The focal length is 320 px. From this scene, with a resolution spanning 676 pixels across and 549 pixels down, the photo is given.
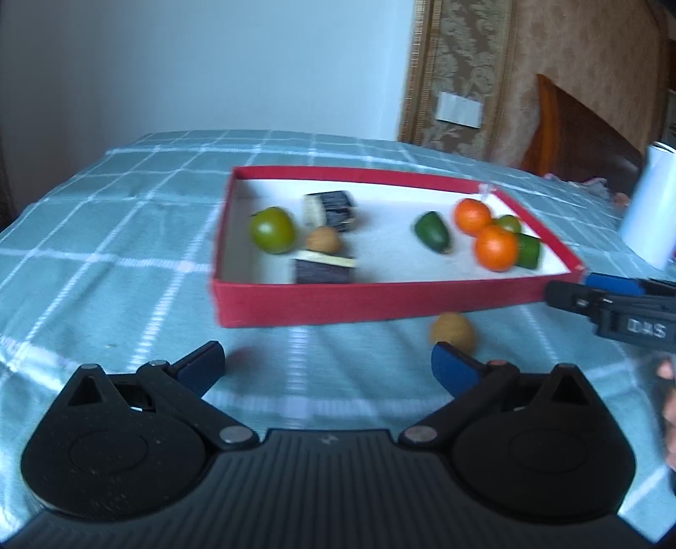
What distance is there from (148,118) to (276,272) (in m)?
0.721

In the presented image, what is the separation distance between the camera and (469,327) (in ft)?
0.532

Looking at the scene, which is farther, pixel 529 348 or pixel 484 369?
pixel 529 348

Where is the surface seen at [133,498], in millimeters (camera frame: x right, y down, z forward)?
(-34, 40, 35)

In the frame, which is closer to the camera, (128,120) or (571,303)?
(571,303)

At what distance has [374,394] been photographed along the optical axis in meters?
0.146

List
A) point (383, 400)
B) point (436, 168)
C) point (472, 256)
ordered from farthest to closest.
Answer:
1. point (436, 168)
2. point (472, 256)
3. point (383, 400)

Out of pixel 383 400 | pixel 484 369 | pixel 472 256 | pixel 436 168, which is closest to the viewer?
pixel 484 369

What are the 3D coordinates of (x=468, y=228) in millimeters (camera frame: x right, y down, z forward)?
(138, -38, 288)

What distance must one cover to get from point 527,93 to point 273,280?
4.070 ft

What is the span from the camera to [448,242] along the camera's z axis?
253 mm

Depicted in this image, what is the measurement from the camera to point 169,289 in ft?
0.626

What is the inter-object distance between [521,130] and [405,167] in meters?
0.895

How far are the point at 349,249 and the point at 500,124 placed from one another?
1.053 m

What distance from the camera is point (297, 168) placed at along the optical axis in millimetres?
303

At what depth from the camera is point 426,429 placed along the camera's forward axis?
0.205 ft

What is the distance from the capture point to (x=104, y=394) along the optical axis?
65 mm

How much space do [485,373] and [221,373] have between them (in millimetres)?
109

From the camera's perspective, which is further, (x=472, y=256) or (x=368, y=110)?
(x=368, y=110)

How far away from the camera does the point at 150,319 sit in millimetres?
167

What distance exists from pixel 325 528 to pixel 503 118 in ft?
4.075

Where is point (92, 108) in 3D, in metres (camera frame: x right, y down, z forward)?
(-0.617, -0.413, 0.567)

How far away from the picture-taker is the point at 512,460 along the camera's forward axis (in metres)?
0.046
